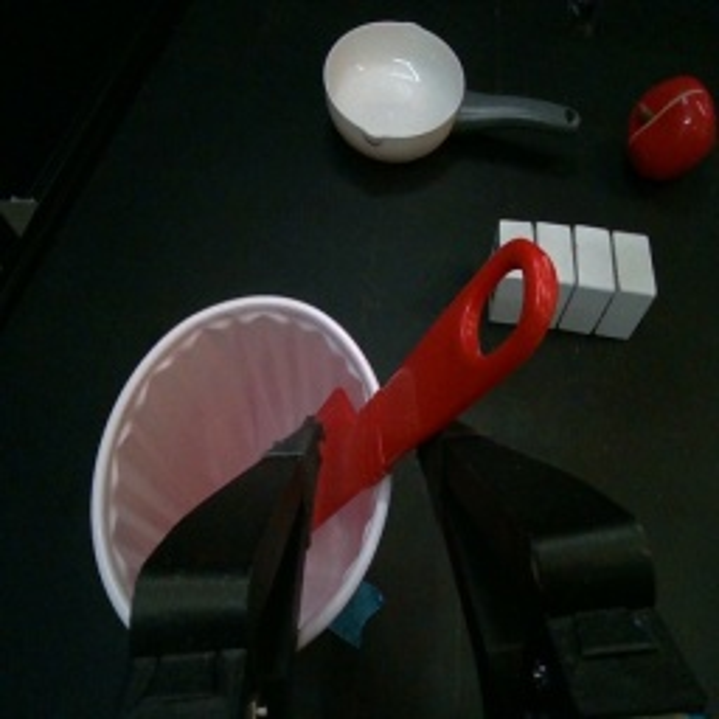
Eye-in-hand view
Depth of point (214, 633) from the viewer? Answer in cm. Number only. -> 6.9
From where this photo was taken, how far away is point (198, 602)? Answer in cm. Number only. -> 6.9
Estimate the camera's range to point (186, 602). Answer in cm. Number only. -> 6.9
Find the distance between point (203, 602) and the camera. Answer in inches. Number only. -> 2.7
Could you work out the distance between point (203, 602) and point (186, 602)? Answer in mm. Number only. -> 3
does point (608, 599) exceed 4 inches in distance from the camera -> no
